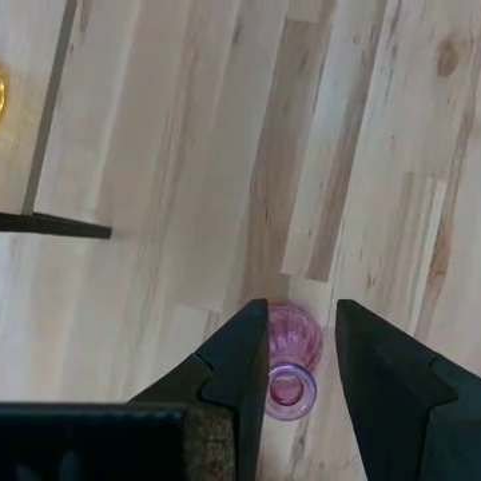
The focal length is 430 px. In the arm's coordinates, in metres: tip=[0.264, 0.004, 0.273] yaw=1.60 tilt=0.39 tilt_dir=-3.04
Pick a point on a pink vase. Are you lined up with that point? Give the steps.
Pink vase: pixel (294, 328)
Spot straight below the gripper: (292, 277)
Offset right in the picture ≈ 0.002 m
Offset up in the picture ≈ -0.045 m
Picture right, in the arm's axes = (cos(yaw), sin(yaw)) = (cos(1.60), sin(1.60)) = (-0.029, 1.000)
Picture up, in the arm's axes = (-sin(yaw), cos(yaw)) = (-1.000, -0.029)
Move = offset right × picture right + offset up × picture up = 0.002 × (-0.029, 1.000) + (-0.045) × (-1.000, -0.029) = (0.045, 0.003) m
Goal = tip + move = (0.264, 0.004) + (0.045, 0.003) = (0.309, 0.007) m
Length of the move = √(0.045² + 0.003²) = 0.045 m
Lined up (within 0.02 m)? 0.045 ≥ 0.02, so no
